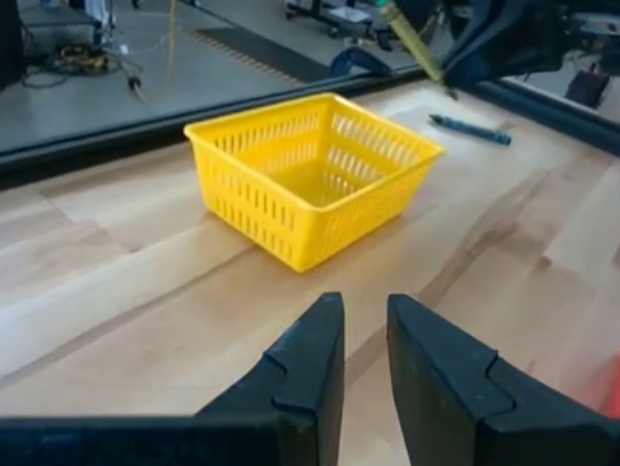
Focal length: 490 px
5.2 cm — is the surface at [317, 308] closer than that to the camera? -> no
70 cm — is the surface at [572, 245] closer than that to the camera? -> yes
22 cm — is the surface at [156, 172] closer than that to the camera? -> no
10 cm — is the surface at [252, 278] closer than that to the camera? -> no
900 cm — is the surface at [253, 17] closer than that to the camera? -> yes
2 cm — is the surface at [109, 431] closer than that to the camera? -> no
